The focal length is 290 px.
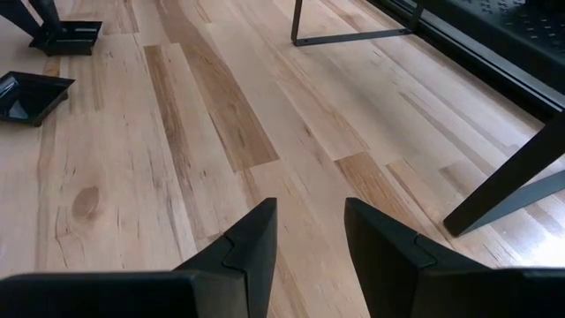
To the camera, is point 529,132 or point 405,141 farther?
point 529,132

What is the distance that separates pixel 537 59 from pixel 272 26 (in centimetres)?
35.8

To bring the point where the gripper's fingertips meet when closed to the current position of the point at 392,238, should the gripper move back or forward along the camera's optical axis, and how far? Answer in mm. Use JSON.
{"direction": "back", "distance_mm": 38}

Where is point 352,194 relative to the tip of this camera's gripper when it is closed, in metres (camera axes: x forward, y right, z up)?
(0.130, 0.041, -0.009)

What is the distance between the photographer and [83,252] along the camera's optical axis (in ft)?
0.606

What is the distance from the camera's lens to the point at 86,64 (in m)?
0.321

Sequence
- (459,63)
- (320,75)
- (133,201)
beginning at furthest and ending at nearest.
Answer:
(459,63), (320,75), (133,201)

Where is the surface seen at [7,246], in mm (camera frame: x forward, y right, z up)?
(182, -182, -54)

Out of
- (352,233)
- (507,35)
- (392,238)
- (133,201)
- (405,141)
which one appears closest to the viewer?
(392,238)

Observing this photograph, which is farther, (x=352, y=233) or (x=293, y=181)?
(x=293, y=181)

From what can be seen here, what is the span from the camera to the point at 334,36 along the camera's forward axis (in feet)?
1.414

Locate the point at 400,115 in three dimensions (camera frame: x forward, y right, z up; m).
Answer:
(0.319, 0.122, 0.052)

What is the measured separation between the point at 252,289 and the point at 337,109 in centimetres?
27.0

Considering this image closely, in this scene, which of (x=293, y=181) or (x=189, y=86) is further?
(x=189, y=86)

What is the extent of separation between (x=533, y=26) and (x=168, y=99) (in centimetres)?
29.6

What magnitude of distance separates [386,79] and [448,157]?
134 millimetres

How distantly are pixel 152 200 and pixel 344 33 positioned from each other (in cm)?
37.3

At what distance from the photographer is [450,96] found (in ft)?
1.169

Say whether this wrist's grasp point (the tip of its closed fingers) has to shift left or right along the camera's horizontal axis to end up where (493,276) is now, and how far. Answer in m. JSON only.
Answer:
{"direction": "right", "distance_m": 0.017}

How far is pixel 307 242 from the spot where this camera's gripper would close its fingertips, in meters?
0.106

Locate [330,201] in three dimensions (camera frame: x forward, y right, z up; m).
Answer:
(0.232, 0.032, -0.032)

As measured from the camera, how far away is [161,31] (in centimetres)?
38.7

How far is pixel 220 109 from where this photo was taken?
0.960ft

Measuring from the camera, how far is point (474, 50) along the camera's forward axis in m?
0.405

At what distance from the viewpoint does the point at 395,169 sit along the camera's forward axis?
0.264 meters

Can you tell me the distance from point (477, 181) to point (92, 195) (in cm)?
32.6

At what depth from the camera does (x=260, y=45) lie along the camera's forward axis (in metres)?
0.389
